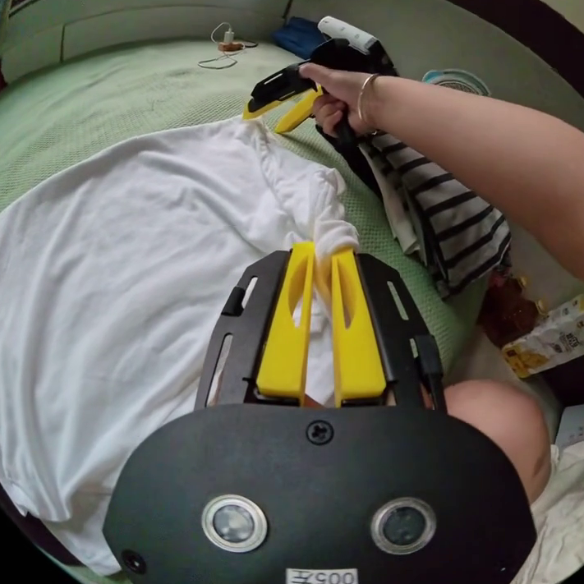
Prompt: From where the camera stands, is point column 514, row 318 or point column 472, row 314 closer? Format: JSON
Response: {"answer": "point column 472, row 314"}

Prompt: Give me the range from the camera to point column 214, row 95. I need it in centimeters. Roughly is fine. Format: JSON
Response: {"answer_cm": 41}

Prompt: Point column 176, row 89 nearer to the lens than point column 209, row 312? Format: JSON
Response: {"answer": false}

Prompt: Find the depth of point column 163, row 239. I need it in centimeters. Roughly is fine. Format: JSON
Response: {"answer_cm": 24}

